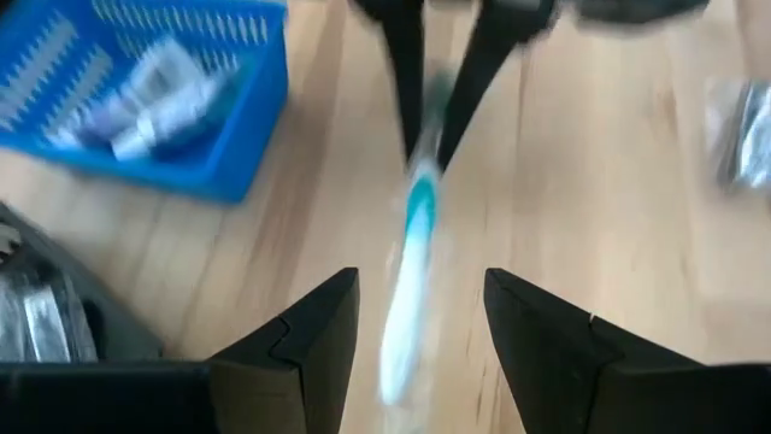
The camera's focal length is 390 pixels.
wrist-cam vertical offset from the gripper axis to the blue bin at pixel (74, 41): Up: 3.1in
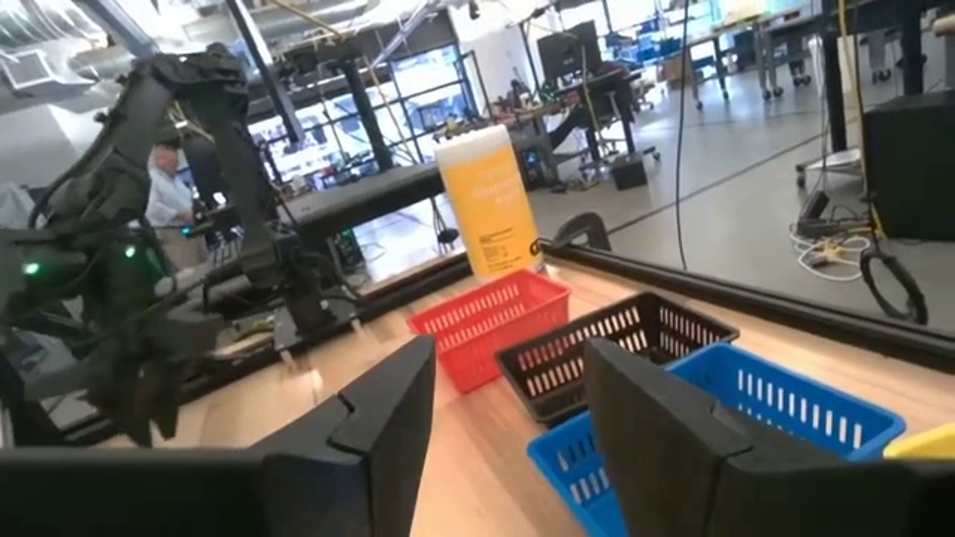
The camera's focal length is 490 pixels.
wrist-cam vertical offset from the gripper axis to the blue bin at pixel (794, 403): Down: 4.3in
